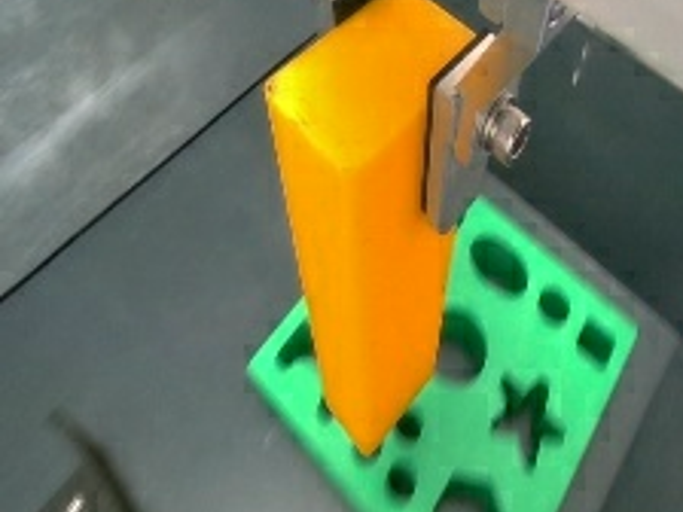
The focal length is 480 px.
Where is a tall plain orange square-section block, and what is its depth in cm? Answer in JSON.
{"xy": [349, 114], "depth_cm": 12.4}
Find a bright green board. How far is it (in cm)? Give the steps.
Pixel: (519, 339)
Edge pixels: (353, 504), (608, 300)
Span in pixels = sqrt((608 - 353)^2 + (504 - 300)^2) = 327 px
Actual span: about 24.6 cm
Depth = focal length * actual span / span in pixels = 480 * 24.6 / 327 = 36.1 cm
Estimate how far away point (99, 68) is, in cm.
49.5
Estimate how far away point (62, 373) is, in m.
0.428
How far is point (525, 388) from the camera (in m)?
0.373
